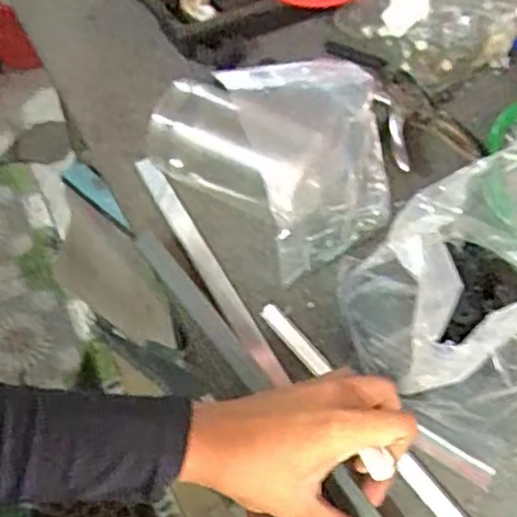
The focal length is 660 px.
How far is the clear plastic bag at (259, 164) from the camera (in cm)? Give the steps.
Opposite edges: (149, 157), (383, 157)
True size ≈ 21.1 cm
Apparent size = 383 - 149 = 234 px
Distance from the camera = focal length × true size / apparent size = 660 × 21.1 / 234 = 59.5 cm
